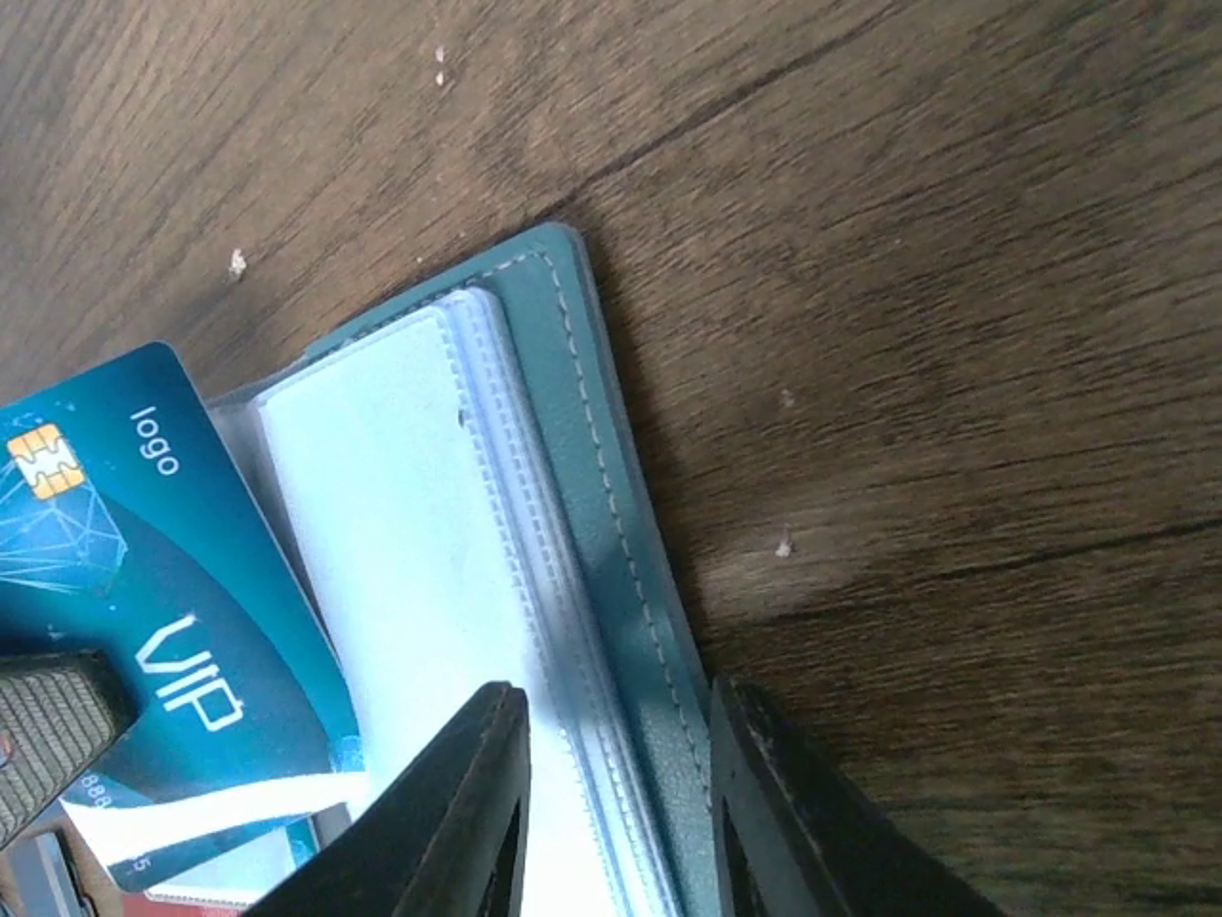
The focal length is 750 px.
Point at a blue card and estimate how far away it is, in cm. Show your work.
Pixel: (142, 554)
Edges: (47, 391), (247, 839)
Apparent size = sqrt((247 - 47)**2 + (839 - 391)**2) = 491 px
True size ~ 8.5 cm
Distance = focal length * true size / apparent size = 750 * 8.5 / 491 = 13.0 cm
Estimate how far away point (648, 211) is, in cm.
9.4
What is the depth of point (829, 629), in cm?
8.9
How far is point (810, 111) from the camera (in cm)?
8.1
